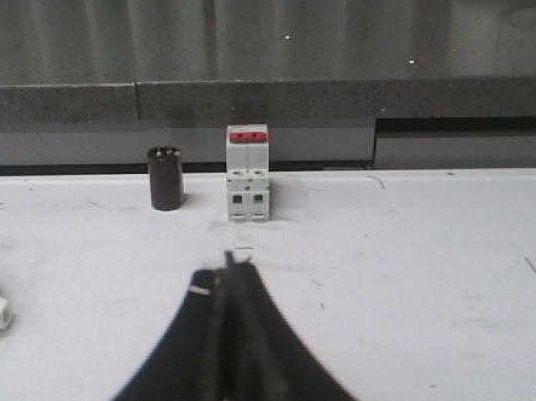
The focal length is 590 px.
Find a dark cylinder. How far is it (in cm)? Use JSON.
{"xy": [165, 160], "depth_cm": 51.1}
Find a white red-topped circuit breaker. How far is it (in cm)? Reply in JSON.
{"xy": [248, 186], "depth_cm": 49.1}
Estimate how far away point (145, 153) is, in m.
0.602
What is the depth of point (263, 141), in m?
0.495
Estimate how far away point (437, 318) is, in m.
0.389
